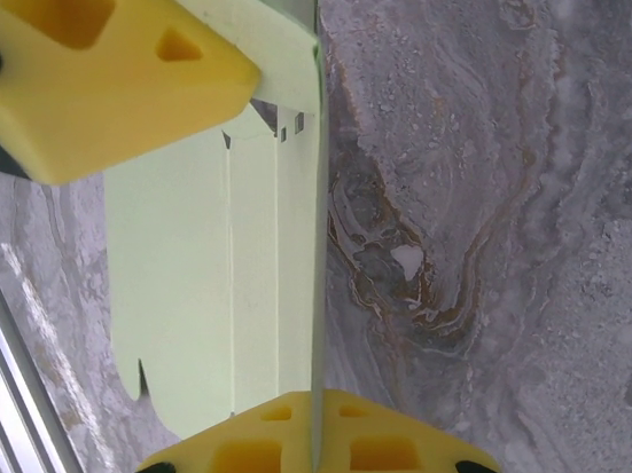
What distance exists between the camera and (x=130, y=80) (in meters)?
0.06

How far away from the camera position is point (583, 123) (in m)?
0.26

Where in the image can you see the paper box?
[199, 300]

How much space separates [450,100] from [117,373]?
0.984 feet

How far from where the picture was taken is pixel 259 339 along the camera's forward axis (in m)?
0.23

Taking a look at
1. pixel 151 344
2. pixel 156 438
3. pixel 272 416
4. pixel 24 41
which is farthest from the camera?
pixel 156 438

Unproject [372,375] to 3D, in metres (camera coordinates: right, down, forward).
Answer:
(0.035, 0.088, 0.282)

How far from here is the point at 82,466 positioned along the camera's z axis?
0.33 meters

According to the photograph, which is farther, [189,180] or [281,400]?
[189,180]

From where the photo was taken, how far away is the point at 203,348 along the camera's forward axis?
0.26 metres

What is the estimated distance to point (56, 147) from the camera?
2.43 inches

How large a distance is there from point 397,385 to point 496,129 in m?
0.17

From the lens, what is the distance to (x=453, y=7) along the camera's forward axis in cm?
27.7

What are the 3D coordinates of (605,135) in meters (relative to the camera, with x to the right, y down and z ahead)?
(0.163, -0.057, 0.255)

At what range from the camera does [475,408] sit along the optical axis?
26.6cm

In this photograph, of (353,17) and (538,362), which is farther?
(353,17)

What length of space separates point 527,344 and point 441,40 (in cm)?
19.1

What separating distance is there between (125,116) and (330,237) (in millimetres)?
231
